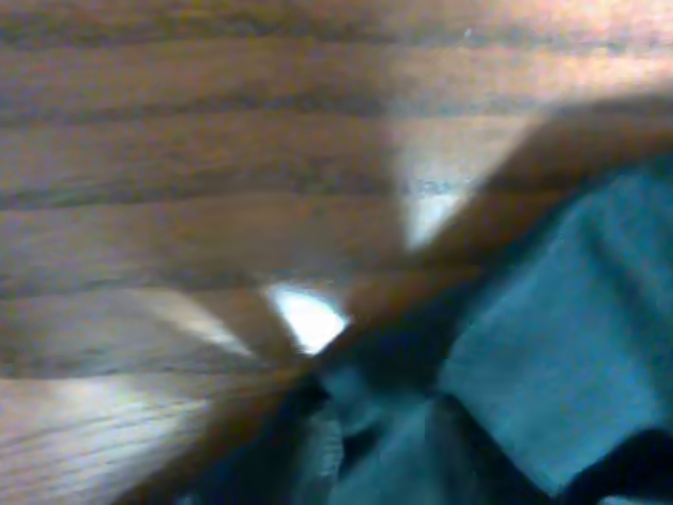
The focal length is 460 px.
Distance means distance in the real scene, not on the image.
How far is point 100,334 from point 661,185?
10.6 cm

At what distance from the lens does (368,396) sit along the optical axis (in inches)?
3.58

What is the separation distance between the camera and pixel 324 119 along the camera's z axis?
7.0 centimetres

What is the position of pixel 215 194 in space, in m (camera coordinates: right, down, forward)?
(-0.018, -0.009, 0.073)

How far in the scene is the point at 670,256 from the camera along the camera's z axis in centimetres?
8.7

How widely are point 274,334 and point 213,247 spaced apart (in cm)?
2.1

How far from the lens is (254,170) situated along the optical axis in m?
0.07

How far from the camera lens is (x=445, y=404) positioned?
0.268 feet

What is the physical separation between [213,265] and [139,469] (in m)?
0.05

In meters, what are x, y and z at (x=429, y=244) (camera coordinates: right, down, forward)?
(0.017, -0.001, 0.083)

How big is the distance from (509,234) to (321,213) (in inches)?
1.44

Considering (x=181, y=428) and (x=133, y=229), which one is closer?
(x=133, y=229)

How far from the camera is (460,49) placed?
6.8 centimetres

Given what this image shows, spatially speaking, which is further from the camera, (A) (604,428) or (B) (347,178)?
(A) (604,428)

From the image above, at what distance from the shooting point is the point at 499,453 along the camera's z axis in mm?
63

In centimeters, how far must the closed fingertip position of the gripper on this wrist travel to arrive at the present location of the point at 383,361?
1.3

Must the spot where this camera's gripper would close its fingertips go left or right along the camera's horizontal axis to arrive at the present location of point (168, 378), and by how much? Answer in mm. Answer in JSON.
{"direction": "left", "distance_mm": 40}

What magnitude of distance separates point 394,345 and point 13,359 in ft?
0.21

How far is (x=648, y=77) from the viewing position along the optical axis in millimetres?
74

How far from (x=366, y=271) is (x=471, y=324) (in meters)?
0.03

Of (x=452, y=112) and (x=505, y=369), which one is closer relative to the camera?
(x=452, y=112)

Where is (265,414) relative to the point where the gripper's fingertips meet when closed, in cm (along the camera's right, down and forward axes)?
(-2.3, -0.1, 0.0)

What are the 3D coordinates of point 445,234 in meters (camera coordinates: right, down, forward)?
(0.020, -0.003, 0.082)

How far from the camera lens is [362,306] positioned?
87mm
